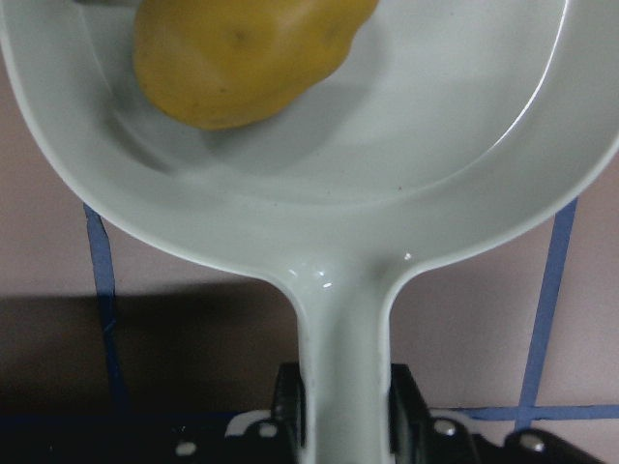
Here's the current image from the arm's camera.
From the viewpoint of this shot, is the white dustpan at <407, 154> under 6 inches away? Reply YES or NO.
NO
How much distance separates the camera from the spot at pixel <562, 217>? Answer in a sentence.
The scene depth at the spot at pixel <562, 217> is 9.2 inches.
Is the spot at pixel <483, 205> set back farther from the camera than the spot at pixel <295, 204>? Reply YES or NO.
NO
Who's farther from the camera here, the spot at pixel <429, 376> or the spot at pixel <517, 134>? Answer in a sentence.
Comparing the spot at pixel <429, 376> with the spot at pixel <517, 134>, the object at greater depth is the spot at pixel <429, 376>.
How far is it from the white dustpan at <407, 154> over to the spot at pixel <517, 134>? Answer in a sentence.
As the crow flies, the white dustpan at <407, 154> to the spot at pixel <517, 134> is 1.7 inches.
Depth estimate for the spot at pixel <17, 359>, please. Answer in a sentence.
From the lens, the spot at pixel <17, 359> is about 9.8 inches away.
